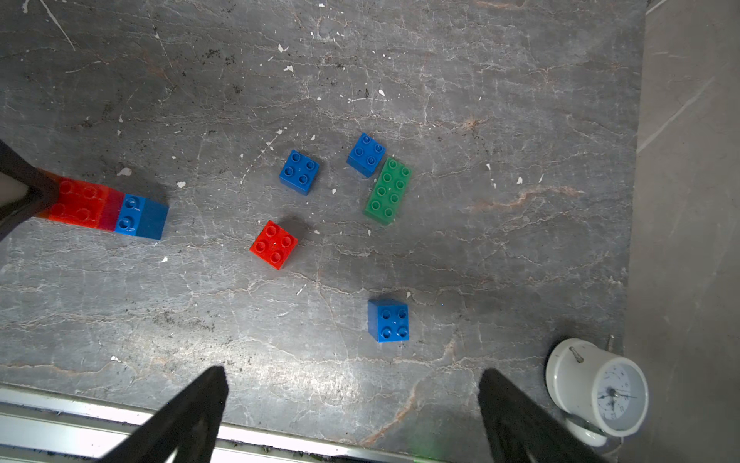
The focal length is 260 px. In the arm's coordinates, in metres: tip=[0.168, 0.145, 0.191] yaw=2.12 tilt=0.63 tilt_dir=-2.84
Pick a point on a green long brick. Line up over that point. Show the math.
Green long brick: pixel (394, 177)
Where the gripper would land: (326, 309)
Gap right in the image ~ 0.070 m
Gap up in the image ~ 0.133 m
Image right, in the arm's axes = (cos(yaw), sin(yaw)) = (cos(2.12), sin(2.12)) = (-0.522, 0.853)
Image up, in the arm's axes = (-sin(yaw), cos(yaw)) = (-0.853, -0.522)
Move = gap right * image right + gap up * image up = 0.070 * (-0.522, 0.853) + 0.133 * (-0.853, -0.522) = (-0.150, -0.010) m
Target = tip + move = (0.168, 0.145) + (-0.150, -0.010) = (0.018, 0.135) m
Length of the move = sqrt((-0.150)**2 + (-0.010)**2) = 0.150 m
Lined up already (within 0.02 m)? 0.150 >= 0.02, so no
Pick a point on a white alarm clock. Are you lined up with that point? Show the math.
White alarm clock: pixel (597, 384)
Where the gripper would land: (326, 309)
Gap right in the image ~ 0.276 m
Gap up in the image ~ -0.067 m
Image right, in the arm's axes = (cos(yaw), sin(yaw)) = (cos(2.12), sin(2.12)) = (-0.522, 0.853)
Image up, in the arm's axes = (-sin(yaw), cos(yaw)) = (-0.853, -0.522)
Move = gap right * image right + gap up * image up = 0.276 * (-0.522, 0.853) + (-0.067) * (-0.853, -0.522) = (-0.087, 0.270) m
Target = tip + move = (0.168, 0.145) + (-0.087, 0.270) = (0.081, 0.415) m
Length of the move = sqrt((-0.087)**2 + 0.270**2) = 0.284 m
Lined up (within 0.02 m)? 0.284 >= 0.02, so no
